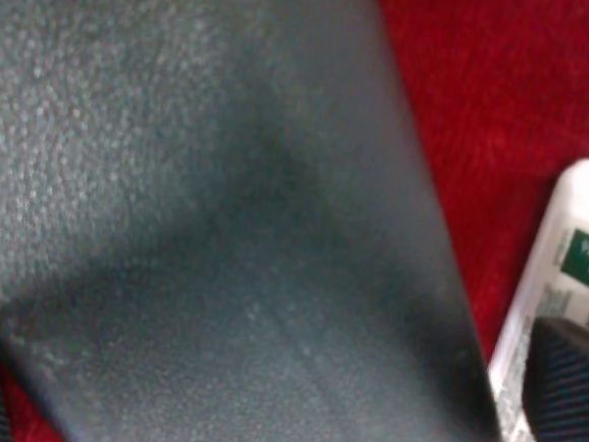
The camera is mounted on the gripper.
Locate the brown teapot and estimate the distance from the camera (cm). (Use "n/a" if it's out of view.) n/a
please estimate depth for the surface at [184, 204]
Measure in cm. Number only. 8.5
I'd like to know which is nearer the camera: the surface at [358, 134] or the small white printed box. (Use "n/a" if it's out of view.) surface at [358, 134]
